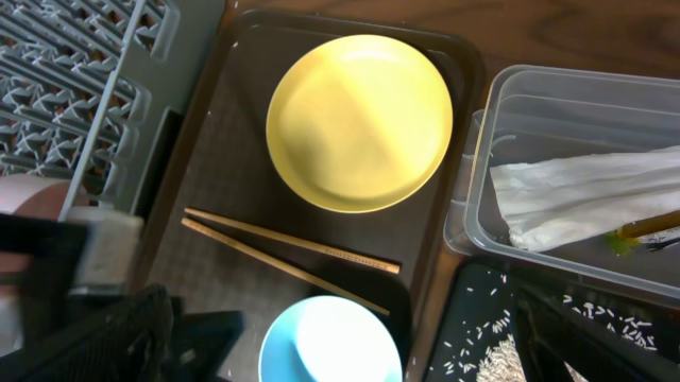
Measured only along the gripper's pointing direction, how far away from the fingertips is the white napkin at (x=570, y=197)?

19.0 cm

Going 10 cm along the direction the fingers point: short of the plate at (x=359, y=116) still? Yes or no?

yes

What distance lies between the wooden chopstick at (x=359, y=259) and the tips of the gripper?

24.3 cm

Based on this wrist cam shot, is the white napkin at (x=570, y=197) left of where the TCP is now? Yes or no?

no

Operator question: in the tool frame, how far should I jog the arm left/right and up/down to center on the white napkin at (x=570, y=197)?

19.6 cm right; 5.5 cm down

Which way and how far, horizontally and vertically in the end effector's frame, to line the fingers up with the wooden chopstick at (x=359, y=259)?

2.1 cm right; 13.0 cm down

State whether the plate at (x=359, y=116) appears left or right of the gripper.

right

